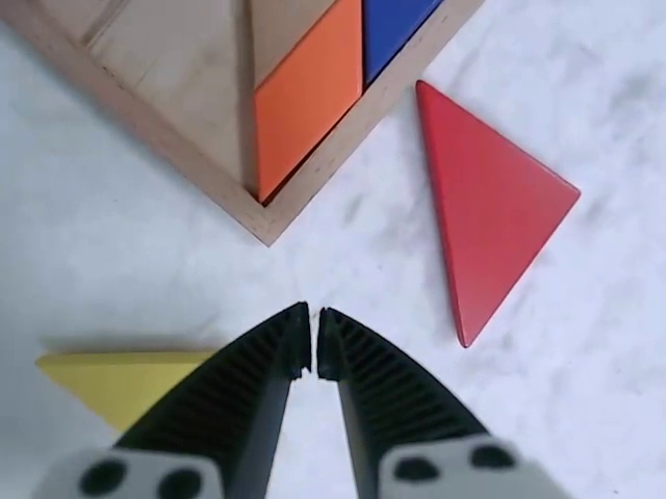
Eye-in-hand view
Query: How far off is the surface at [119, 263] from whoever took this picture? I need it in cm. Leave out the unit.
Result: 16.9
Query: Quick check: how far is the red triangle near [489, 208] from the surface at [614, 265]? I need it in cm. Leave out the unit.
Result: 5.9
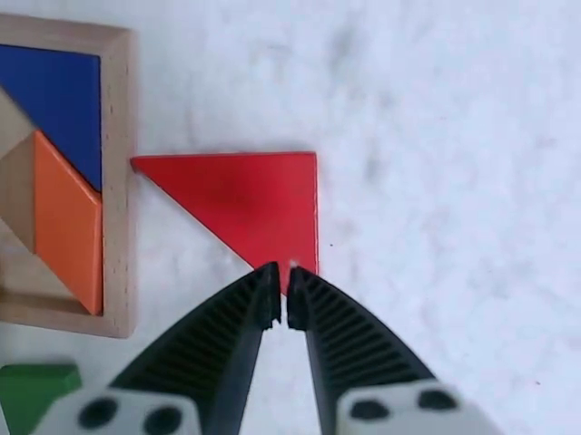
Query: How far off is the red triangle near [254, 200] from whoever took this picture? I need it in cm. Leave out the unit.
Result: 15.4
Query: Quick check: how far is the red triangle near [254, 200] from the surface at [384, 188]? I need it in cm. Leave out the unit.
Result: 5.1
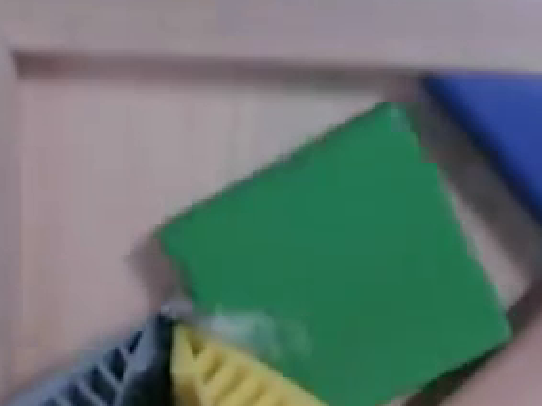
Query: How far off is the green square near [338, 257] from whoever took this picture? I need it in cm. Leave out the unit.
Result: 11.5
Query: Quick check: how far is the surface at [106, 336] from the plain wood triangle near [500, 405]? I need it in cm. Leave out the unit.
Result: 5.4
